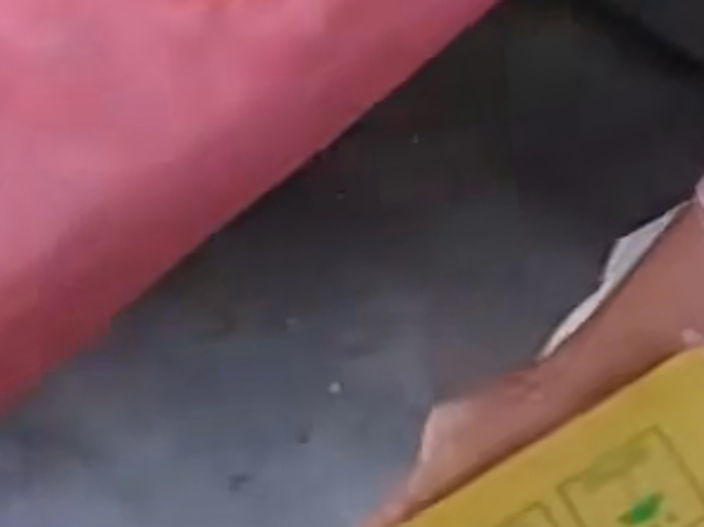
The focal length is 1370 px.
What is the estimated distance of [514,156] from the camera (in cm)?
106.2

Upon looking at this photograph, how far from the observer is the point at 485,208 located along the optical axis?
106.9 cm

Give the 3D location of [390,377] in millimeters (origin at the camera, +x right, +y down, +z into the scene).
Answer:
(30, 89, 1075)

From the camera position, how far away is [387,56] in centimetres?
37.5

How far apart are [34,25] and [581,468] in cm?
22.0

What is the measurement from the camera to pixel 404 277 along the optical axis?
3.515 ft

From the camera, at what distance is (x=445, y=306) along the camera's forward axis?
1.08 meters

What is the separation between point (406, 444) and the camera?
3.520 feet

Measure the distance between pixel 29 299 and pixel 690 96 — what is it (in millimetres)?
831

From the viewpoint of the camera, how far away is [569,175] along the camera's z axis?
42.33 inches

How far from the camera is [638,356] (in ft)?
1.64

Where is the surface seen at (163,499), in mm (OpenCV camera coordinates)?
(-136, 170, 1004)

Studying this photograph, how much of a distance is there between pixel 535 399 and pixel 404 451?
57.6 centimetres

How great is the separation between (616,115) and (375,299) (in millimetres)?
236

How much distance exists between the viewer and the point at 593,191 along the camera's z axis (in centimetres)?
109.2

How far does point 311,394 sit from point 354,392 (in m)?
0.03

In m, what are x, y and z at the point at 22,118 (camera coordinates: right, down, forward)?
(-0.080, -0.035, 0.332)

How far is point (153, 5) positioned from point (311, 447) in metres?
0.72
